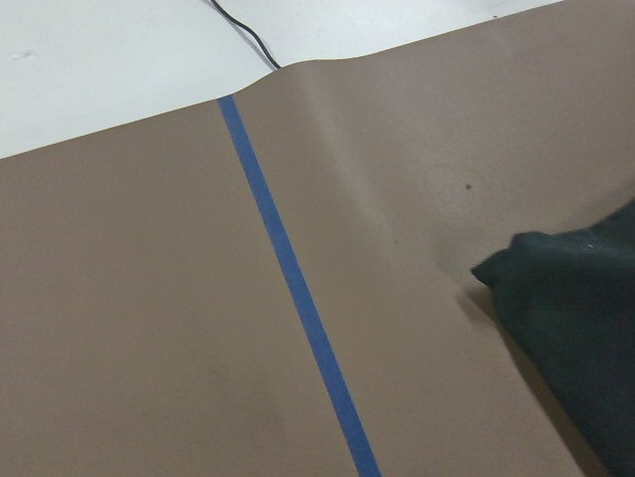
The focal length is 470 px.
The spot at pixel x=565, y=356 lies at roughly 24.4 cm from the camera.
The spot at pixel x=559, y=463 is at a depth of 22.8 cm.
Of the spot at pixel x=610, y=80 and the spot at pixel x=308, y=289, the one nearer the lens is the spot at pixel x=308, y=289.
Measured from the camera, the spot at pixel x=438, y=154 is 29.6 cm away.
